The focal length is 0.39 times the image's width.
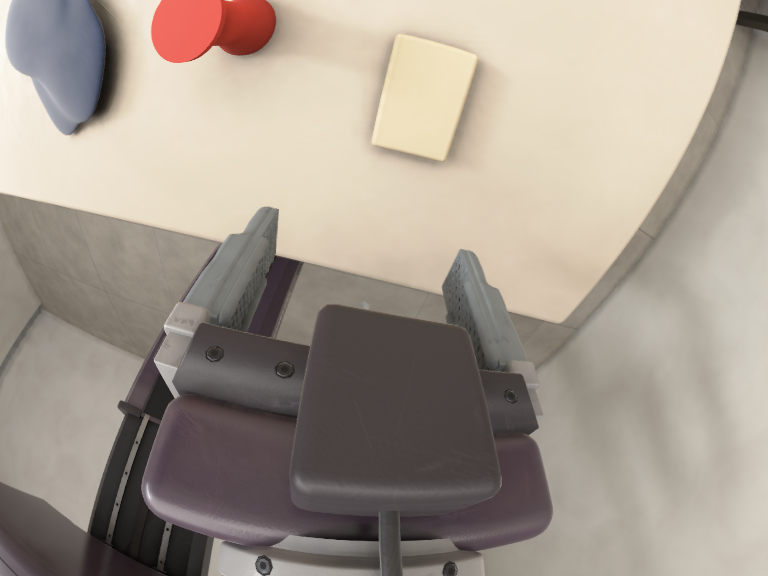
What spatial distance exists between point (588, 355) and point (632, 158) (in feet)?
5.149

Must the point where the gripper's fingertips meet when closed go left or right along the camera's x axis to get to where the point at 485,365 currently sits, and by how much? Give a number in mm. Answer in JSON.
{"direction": "right", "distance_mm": 48}

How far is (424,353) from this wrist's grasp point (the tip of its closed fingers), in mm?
110

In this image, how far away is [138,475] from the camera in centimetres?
30.4

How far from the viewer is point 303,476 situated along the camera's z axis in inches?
1.25

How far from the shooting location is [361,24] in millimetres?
159

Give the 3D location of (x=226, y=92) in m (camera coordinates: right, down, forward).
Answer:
(-0.131, -0.163, 0.191)

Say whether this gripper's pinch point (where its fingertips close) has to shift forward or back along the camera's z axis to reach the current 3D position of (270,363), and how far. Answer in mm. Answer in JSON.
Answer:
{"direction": "back", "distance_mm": 91}

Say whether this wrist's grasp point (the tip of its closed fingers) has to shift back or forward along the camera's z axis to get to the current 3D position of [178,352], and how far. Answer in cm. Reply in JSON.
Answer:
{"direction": "back", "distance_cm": 8.7}

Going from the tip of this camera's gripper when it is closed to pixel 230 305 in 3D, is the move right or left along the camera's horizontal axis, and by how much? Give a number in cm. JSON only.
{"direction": "left", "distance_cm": 4.0}

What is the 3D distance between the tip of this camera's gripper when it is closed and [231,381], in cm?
10.9

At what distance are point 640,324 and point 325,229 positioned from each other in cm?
153.4

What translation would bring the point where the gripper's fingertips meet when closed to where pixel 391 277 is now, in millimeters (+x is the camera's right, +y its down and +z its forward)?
(17, 9, 165)

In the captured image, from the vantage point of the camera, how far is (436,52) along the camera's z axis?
6.25 inches

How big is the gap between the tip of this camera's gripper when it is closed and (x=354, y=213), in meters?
0.125

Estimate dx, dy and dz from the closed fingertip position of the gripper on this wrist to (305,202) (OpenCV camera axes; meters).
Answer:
(-0.063, -0.059, 0.108)

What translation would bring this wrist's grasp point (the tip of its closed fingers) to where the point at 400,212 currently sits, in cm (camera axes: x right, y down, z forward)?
(2.4, -4.8, 11.2)

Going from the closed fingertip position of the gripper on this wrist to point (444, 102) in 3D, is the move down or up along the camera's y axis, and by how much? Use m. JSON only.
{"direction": "up", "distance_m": 0.112}

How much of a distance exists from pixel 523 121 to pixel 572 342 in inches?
68.67

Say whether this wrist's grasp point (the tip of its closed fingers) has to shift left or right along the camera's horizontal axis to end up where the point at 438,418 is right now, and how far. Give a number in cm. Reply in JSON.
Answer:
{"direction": "right", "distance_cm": 1.8}
